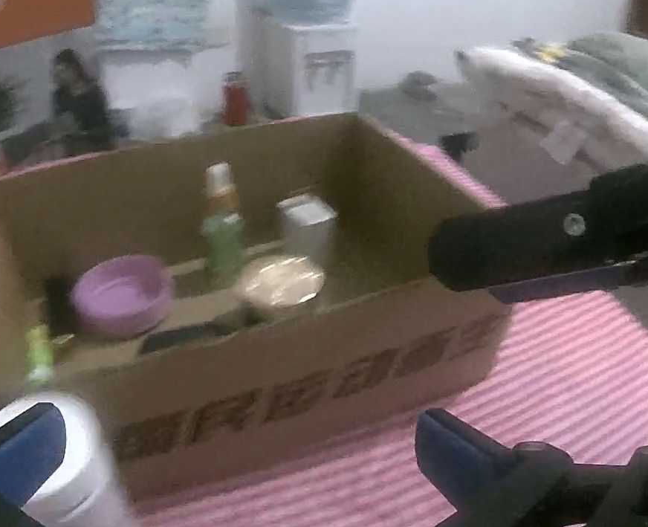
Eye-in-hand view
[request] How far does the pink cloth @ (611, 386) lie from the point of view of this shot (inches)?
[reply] 13.9 in
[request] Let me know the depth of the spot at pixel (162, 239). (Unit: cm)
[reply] 42.1 cm
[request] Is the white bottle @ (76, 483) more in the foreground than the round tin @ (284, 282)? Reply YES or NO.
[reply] YES
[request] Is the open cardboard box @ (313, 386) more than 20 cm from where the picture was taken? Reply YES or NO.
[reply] YES
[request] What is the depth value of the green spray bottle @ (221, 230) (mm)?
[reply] 393 mm
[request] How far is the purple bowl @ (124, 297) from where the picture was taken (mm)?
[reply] 392 mm
